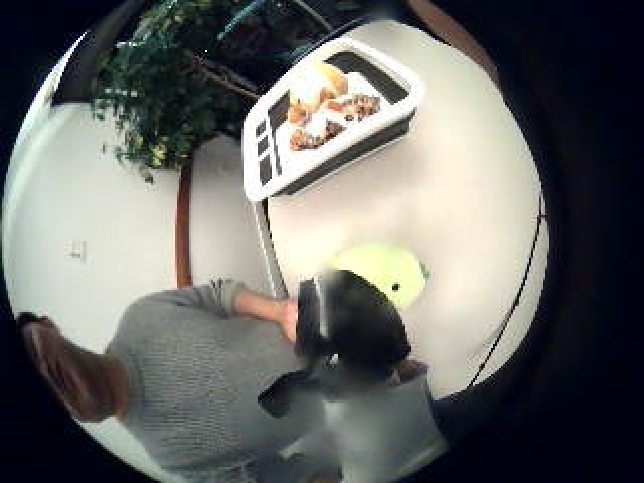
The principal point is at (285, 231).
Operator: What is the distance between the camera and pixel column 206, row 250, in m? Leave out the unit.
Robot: 1.104
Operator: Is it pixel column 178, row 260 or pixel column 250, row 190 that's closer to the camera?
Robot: pixel column 250, row 190
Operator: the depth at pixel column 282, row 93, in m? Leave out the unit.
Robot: 0.319
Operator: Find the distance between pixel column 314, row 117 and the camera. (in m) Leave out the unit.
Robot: 0.241
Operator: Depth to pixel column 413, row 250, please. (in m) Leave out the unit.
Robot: 0.203
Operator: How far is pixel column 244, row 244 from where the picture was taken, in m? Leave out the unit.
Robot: 1.379
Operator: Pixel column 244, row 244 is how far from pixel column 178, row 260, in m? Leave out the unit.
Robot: 0.596
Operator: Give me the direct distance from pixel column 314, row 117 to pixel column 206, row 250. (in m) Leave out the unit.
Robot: 1.142
